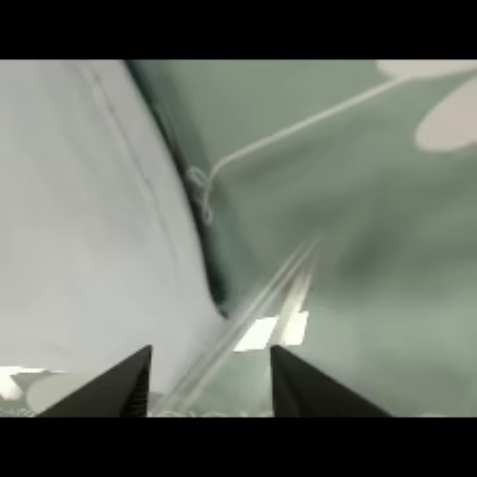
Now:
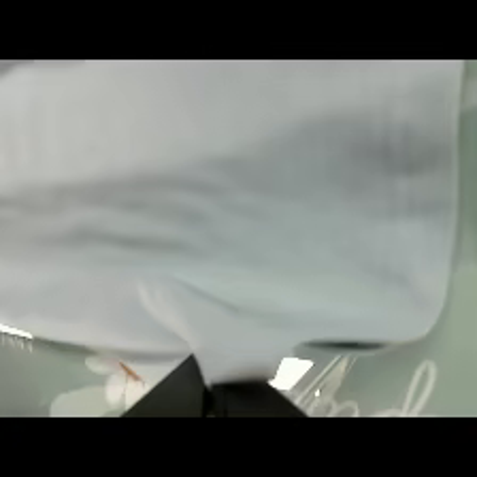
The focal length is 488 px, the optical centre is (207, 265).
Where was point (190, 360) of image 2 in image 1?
on the gripper
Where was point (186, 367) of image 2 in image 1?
on the gripper
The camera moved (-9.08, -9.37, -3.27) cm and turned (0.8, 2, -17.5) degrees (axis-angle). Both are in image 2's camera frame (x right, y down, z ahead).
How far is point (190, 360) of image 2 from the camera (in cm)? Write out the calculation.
Match in image 1: it moves with the camera, so can't triangulate
Depth by eye ≈ 17.6 cm
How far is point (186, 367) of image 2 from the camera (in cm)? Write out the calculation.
Match in image 1: it moves with the camera, so can't triangulate
Depth by eye ≈ 16.9 cm
